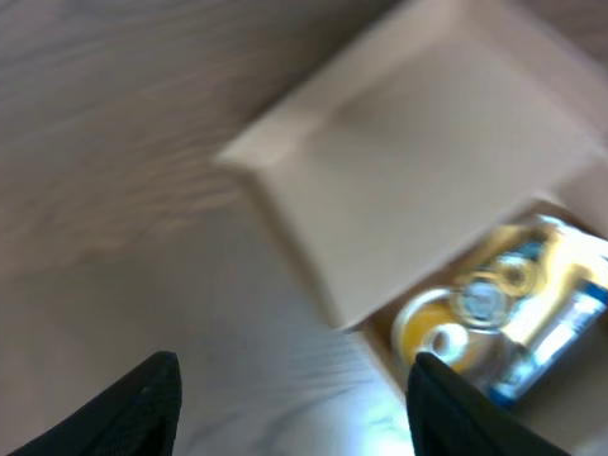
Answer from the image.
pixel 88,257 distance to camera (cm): 40
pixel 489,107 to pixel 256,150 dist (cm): 20
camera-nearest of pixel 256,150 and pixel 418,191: pixel 418,191
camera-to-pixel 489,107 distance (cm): 27
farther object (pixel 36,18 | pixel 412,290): pixel 36,18
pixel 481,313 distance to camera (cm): 32
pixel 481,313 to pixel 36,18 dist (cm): 51
